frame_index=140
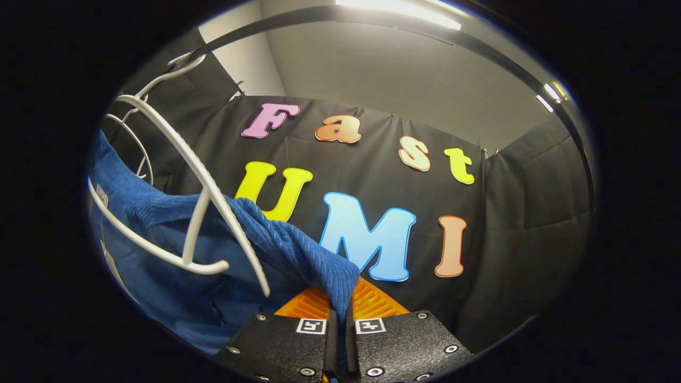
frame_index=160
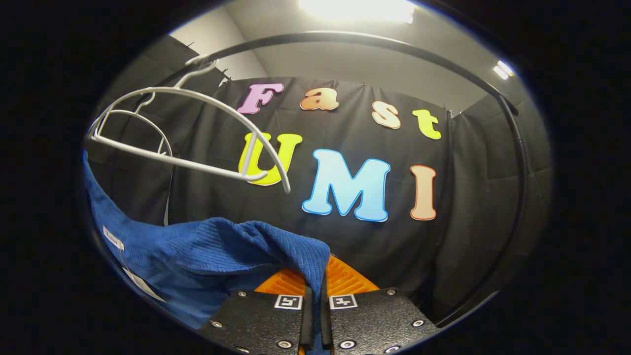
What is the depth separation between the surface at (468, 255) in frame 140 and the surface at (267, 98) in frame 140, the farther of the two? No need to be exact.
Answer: 34 centimetres
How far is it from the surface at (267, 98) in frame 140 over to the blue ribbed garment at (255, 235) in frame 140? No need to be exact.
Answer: 115 centimetres
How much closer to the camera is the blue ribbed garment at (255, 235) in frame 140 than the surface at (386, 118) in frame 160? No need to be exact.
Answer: 64 centimetres
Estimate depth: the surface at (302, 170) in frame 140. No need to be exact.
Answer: 67 centimetres
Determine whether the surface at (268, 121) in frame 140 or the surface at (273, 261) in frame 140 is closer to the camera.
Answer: the surface at (273, 261) in frame 140
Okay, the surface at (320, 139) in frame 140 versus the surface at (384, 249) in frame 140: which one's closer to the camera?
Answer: the surface at (384, 249) in frame 140
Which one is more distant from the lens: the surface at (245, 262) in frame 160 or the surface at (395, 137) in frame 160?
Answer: the surface at (395, 137) in frame 160
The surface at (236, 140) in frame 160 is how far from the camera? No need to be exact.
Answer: 76 centimetres
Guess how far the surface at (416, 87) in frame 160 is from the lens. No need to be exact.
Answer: 150 centimetres
